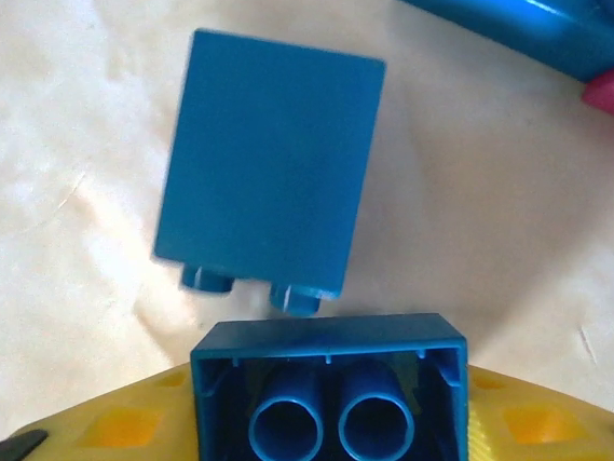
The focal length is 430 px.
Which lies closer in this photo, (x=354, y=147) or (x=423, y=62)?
(x=354, y=147)

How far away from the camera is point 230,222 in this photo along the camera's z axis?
0.224ft

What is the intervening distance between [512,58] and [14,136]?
11.9 cm

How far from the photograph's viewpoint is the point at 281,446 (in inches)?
3.03

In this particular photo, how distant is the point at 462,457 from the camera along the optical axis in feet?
0.23

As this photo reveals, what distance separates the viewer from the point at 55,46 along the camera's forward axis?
0.337ft

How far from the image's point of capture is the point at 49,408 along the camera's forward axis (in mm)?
106

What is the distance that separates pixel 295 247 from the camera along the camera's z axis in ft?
0.22

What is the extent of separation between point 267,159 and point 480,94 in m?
0.06

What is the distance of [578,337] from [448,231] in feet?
0.12

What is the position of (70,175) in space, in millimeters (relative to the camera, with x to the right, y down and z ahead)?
(-57, -13, 103)

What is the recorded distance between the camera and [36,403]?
0.11 metres

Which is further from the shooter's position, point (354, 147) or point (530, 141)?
point (530, 141)

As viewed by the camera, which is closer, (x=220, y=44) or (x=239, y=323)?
(x=220, y=44)

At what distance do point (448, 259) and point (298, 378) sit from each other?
4.3cm

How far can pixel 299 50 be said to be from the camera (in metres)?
0.07

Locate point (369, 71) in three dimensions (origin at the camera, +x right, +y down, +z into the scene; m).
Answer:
(0.010, -0.025, 0.066)

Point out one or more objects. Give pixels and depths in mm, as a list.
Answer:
- blue lego (328,393): 87 mm
